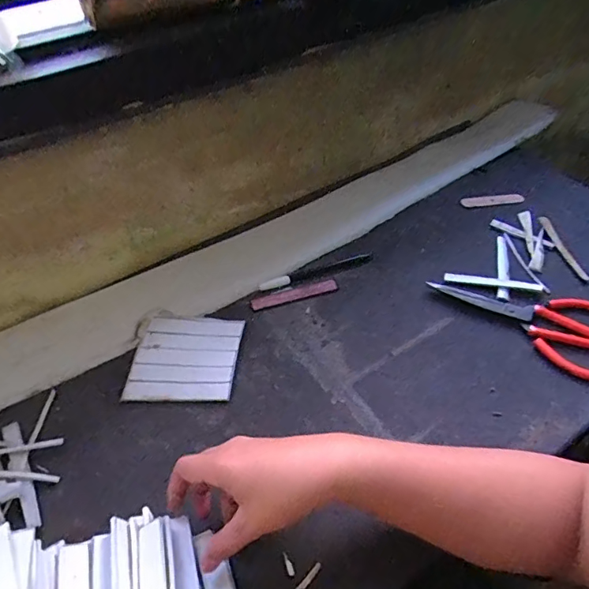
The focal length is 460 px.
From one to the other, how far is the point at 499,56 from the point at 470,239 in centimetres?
29.6

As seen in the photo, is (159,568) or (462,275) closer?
(159,568)

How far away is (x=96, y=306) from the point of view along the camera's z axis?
551 millimetres

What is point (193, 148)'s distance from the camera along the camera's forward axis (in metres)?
0.543

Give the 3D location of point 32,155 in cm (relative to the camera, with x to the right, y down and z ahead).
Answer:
(-26.0, -13.8, 45.8)

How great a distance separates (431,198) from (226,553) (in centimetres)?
50.4

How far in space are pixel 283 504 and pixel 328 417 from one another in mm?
131

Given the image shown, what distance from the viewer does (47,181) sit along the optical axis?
0.476m

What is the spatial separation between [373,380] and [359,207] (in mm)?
267

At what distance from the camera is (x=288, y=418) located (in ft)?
1.450

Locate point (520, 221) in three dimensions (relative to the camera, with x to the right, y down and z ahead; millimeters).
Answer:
(293, -95, 598)

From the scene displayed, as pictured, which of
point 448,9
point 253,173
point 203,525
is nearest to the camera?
point 203,525

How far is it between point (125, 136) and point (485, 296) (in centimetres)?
43.3

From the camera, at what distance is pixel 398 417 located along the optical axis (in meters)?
0.439

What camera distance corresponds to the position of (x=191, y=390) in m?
0.469

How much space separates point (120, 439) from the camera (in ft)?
1.441

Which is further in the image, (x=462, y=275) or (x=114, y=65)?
(x=462, y=275)

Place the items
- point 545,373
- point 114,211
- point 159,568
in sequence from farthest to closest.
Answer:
point 114,211 → point 545,373 → point 159,568

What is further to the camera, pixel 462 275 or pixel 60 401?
pixel 462 275

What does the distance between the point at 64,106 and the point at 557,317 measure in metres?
0.551

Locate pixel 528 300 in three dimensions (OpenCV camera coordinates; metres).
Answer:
(0.259, 0.007, 0.511)

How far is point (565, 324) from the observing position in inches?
19.09

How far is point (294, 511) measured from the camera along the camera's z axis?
1.058 feet
